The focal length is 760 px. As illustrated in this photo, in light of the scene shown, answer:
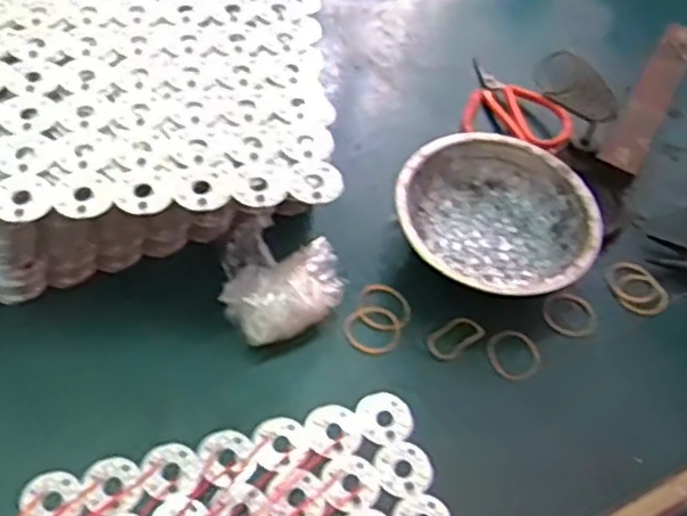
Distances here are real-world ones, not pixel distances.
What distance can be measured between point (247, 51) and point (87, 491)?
0.275 meters

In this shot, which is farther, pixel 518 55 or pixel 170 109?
pixel 518 55

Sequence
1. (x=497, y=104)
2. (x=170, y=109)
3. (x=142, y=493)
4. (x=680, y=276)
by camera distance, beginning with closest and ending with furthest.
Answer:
(x=142, y=493)
(x=170, y=109)
(x=680, y=276)
(x=497, y=104)

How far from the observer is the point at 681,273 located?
50.6 cm

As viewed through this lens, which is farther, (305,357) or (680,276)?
(680,276)

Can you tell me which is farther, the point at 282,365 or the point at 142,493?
the point at 282,365

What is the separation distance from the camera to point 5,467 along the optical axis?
1.314 feet

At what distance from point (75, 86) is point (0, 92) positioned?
0.137 feet

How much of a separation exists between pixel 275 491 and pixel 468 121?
32.0 centimetres

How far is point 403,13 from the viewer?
65.8cm

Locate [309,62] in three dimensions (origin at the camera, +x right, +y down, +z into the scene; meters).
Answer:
(-0.022, -0.124, 0.483)

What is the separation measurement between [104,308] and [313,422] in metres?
0.148

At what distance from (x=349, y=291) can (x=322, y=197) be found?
0.090m

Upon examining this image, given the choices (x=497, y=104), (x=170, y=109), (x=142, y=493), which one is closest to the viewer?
(x=142, y=493)

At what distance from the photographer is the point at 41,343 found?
0.447 meters

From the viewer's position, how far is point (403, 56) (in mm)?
625

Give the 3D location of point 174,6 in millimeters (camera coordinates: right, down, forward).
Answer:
(-111, -165, 498)

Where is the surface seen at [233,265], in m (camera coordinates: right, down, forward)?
(-0.071, 0.005, 0.489)

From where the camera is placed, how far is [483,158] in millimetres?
525

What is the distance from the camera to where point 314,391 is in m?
0.446

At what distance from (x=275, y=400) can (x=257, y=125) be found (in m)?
0.159

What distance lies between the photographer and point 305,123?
44.7 cm

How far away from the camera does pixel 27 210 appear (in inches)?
15.21
